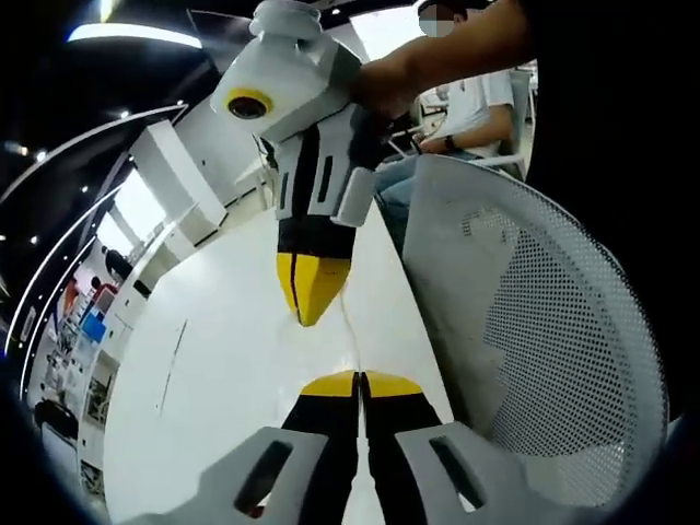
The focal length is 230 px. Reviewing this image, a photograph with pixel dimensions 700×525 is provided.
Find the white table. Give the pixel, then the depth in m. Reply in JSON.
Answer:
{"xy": [219, 372], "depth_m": 0.335}

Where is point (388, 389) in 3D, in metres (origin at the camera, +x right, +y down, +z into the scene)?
(0.013, 0.053, 0.087)

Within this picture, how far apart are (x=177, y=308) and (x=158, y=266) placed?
2.885 m

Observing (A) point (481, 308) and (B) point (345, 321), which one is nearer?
(A) point (481, 308)

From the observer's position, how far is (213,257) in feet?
2.365

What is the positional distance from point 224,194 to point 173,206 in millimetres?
1202

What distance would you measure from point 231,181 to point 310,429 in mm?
5036

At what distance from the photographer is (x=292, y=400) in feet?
0.848

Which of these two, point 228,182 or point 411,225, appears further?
point 228,182

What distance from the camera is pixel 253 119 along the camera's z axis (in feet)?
0.355

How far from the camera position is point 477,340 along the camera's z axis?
22.5 centimetres

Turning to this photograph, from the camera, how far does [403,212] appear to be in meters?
0.768

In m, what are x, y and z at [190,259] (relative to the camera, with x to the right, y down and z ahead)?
(-0.737, -0.018, 0.843)

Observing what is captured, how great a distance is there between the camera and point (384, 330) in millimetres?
290

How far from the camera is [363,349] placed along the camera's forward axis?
281 mm

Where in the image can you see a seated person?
(476, 104)

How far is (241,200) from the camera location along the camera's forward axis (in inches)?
168.97

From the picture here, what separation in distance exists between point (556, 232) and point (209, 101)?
5.154 metres

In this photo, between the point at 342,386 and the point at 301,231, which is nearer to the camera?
the point at 342,386
